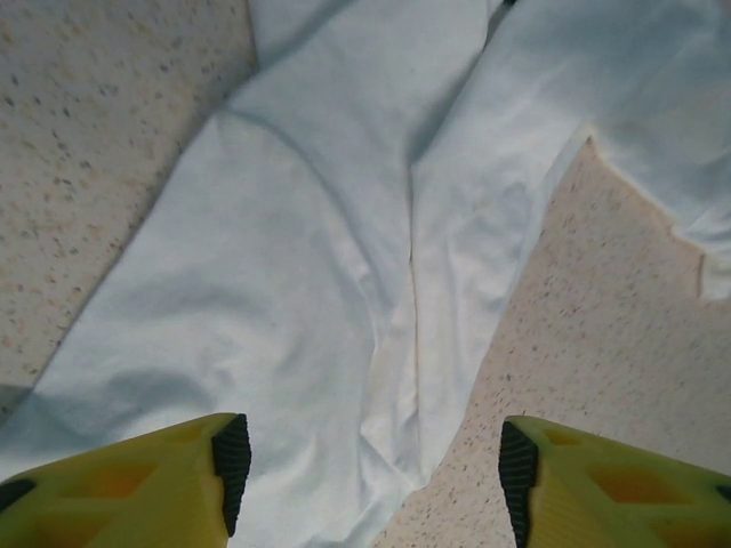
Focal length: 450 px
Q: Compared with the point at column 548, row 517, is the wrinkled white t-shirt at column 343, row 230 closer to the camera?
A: No.
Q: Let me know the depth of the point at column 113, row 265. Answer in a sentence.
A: The point at column 113, row 265 sits about 17.7 centimeters away.
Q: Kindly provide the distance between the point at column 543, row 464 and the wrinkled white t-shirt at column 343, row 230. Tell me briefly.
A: Estimated: 15.8 centimeters.
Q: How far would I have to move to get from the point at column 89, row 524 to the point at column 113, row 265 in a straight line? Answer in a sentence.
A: The distance is about 14.0 centimeters.
